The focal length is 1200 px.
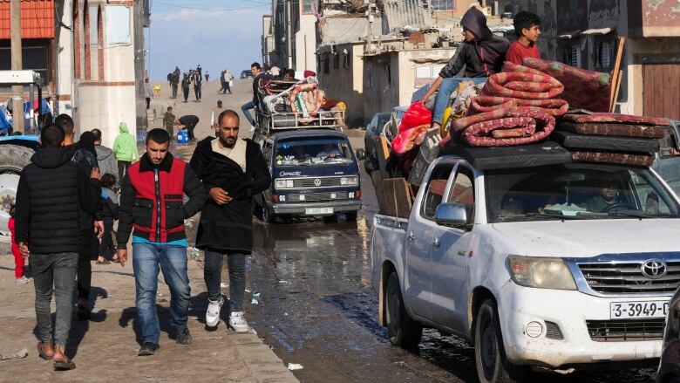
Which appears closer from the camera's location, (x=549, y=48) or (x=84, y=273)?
(x=84, y=273)

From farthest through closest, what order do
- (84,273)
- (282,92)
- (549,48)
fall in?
(549,48) → (282,92) → (84,273)

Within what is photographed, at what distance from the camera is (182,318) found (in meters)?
10.5

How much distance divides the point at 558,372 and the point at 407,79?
147 ft

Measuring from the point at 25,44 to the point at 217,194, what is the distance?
27.2m

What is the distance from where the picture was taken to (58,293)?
31.8 ft

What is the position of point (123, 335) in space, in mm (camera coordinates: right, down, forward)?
(-2017, 1339, 11195)

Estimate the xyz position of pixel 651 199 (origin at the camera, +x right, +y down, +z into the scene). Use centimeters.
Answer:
(237, 6, 916)

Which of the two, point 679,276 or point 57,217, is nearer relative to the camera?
point 679,276

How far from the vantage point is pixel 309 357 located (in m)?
10.4

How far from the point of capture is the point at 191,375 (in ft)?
30.5

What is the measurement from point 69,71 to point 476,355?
91.3 ft

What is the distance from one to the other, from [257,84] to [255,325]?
1865 centimetres

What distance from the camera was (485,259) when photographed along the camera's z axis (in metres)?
8.34

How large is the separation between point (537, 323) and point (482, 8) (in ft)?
179

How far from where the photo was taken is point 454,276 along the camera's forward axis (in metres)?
8.95

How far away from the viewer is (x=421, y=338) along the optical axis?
1116cm

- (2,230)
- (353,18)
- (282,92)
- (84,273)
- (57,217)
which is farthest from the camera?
(353,18)

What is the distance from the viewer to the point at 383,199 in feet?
37.4

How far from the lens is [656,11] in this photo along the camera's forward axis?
2852 cm

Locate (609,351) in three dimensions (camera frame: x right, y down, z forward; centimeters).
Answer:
(172, 102, 769)

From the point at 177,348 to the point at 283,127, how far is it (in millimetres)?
16503

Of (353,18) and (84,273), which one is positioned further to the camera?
(353,18)
